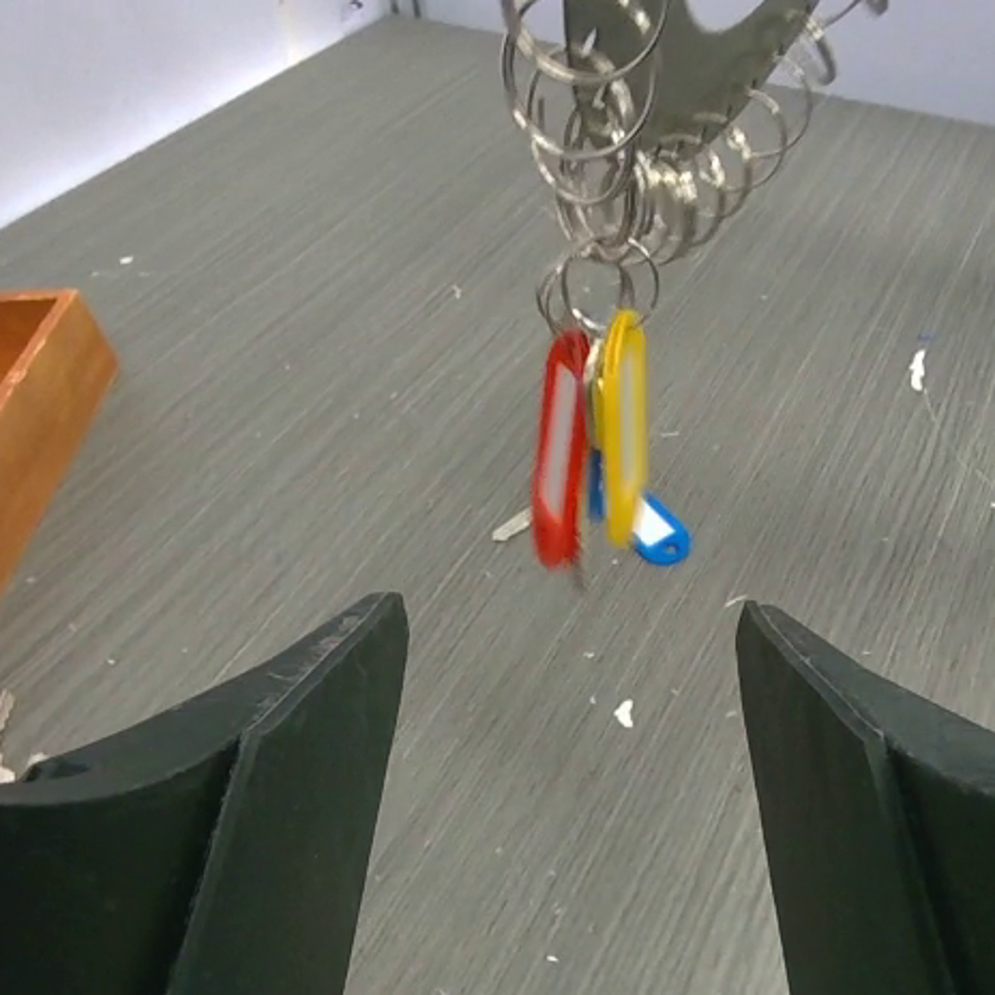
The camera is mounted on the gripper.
**What distance lies between the yellow tag at (620, 427) and the tips of the gripper? I need it in cm. A rough figure will do.**
I estimate 5cm.

